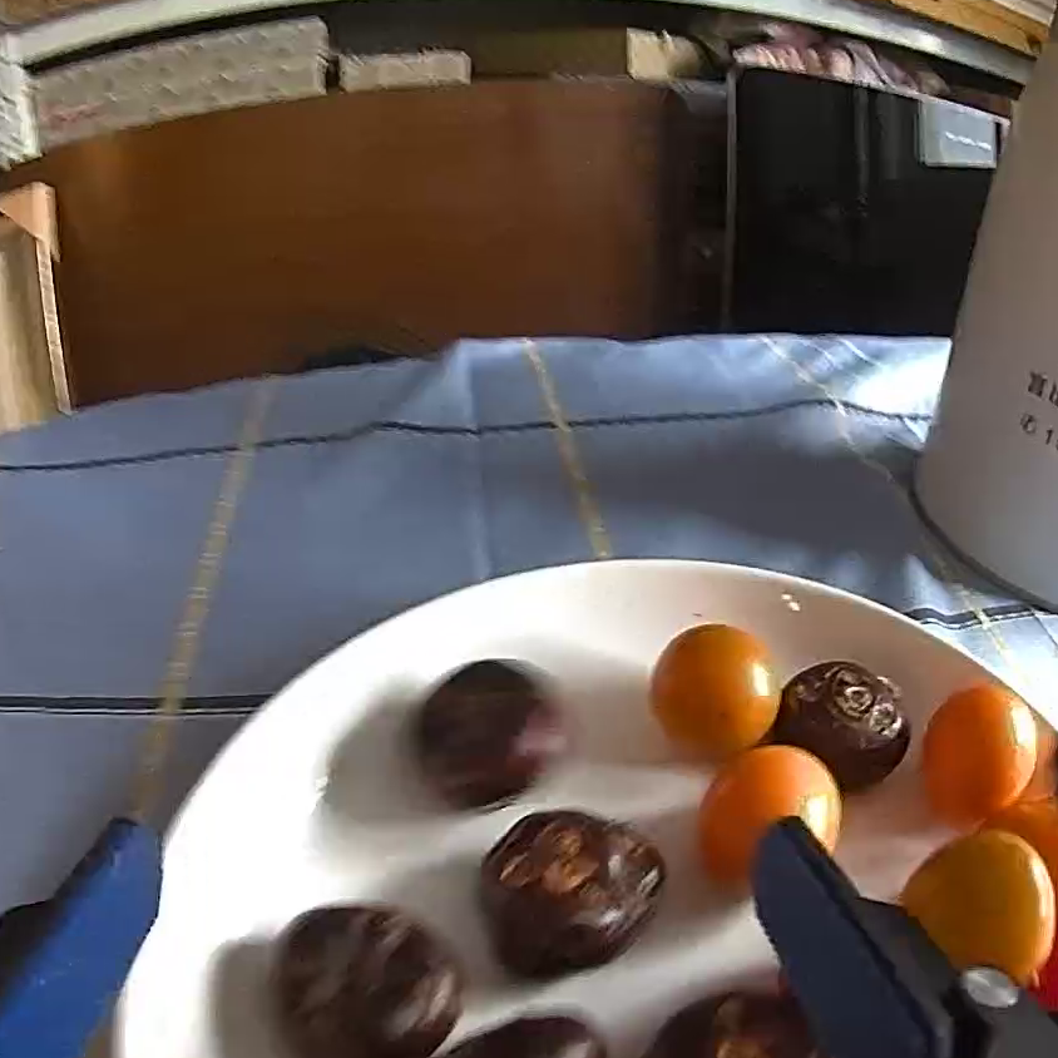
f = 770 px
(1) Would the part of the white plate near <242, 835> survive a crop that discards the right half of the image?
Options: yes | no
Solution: yes
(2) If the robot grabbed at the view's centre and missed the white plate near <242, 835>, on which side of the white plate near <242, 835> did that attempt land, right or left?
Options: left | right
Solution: right
